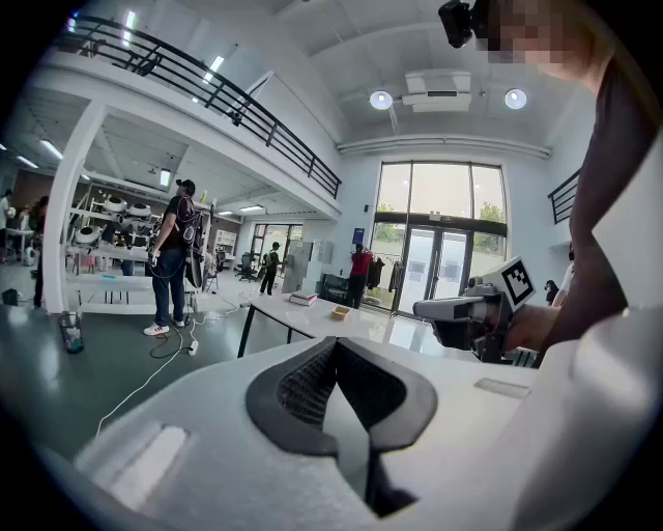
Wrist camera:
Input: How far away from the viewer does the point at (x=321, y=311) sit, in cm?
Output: I'd say 113.7 centimeters.
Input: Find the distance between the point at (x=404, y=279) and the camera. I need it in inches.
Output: It's roughly 149.0 inches from the lens.
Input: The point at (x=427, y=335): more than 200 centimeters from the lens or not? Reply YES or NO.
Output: YES.
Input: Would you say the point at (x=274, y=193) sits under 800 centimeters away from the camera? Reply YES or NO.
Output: YES.
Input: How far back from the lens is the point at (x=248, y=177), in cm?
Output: I'd say 300.3 centimeters.
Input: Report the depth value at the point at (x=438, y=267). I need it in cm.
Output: Close to 339.0 centimeters.
